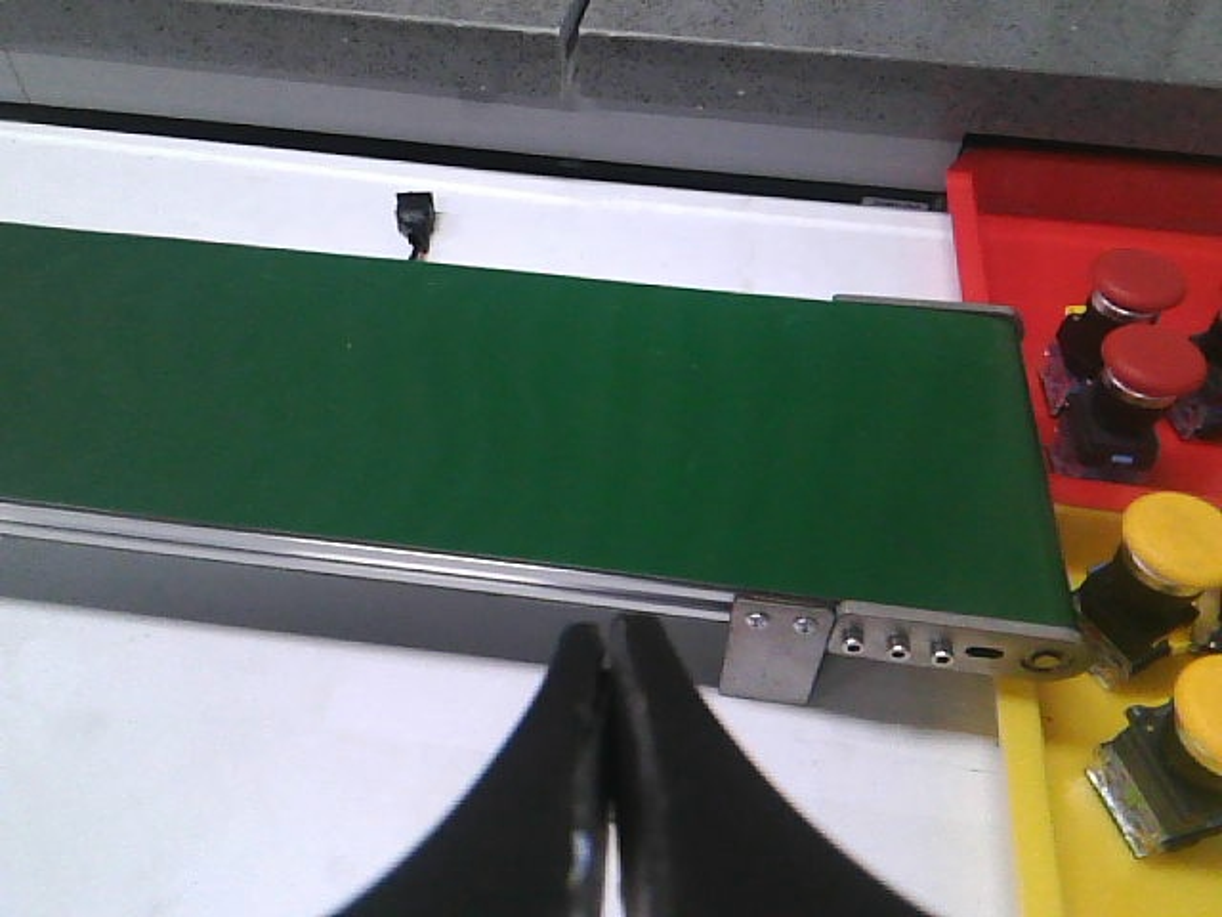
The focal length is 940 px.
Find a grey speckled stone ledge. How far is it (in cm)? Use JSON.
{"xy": [764, 50], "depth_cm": 49.1}
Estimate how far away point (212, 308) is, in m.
0.402
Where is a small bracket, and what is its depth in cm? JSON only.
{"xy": [776, 650], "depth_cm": 32.9}
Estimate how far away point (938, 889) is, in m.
0.317
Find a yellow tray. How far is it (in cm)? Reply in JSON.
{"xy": [1032, 803], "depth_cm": 30.4}
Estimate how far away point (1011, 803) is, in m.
0.306
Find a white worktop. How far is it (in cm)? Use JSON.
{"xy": [231, 765], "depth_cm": 34.7}
